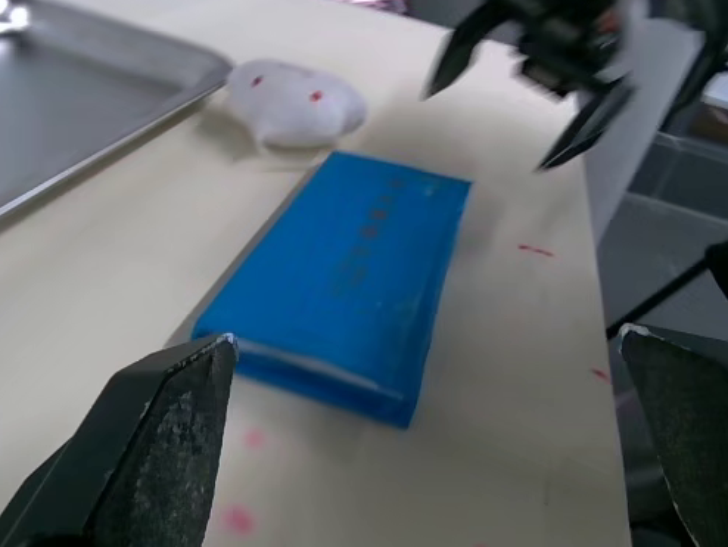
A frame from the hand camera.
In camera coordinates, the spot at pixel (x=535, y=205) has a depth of 37.0 centimeters.
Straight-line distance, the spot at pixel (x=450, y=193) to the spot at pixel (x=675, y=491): 24.0 centimeters.
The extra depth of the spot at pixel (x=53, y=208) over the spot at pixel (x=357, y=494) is 8.9 centimeters.
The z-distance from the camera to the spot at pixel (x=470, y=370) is 24.2 centimeters.
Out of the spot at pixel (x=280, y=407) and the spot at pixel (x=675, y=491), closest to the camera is the spot at pixel (x=675, y=491).
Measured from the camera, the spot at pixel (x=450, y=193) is 31.2 centimeters away.
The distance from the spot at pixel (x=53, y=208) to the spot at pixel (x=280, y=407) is 15.6 centimeters.
